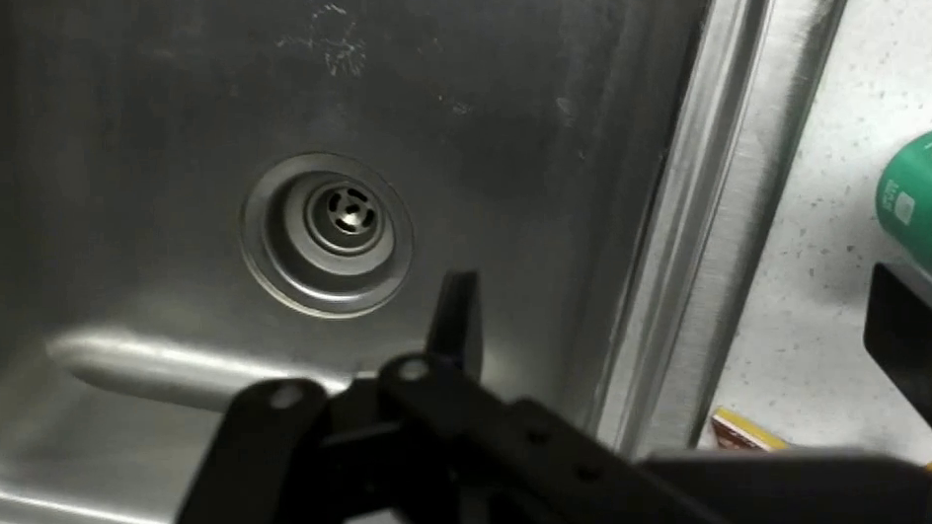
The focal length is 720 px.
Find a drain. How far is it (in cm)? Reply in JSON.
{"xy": [328, 233], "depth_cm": 51.4}
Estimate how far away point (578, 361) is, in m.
0.441
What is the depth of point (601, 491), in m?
0.080
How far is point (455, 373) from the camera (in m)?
0.111
